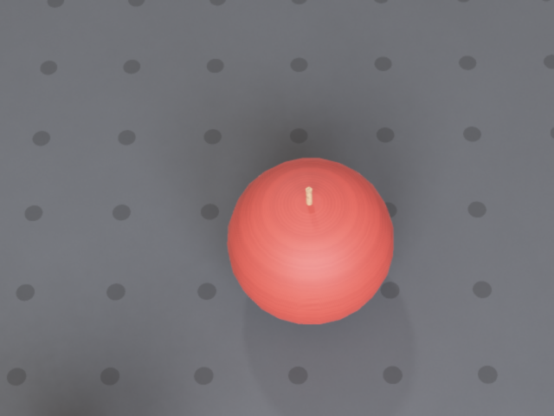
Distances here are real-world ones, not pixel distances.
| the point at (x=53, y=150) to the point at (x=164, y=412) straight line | 0.140 meters |
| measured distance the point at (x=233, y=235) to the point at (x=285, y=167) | 0.035 meters |
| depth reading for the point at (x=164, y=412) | 0.619 meters |
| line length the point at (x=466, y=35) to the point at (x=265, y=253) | 0.179 meters |
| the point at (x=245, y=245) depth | 0.598 meters |
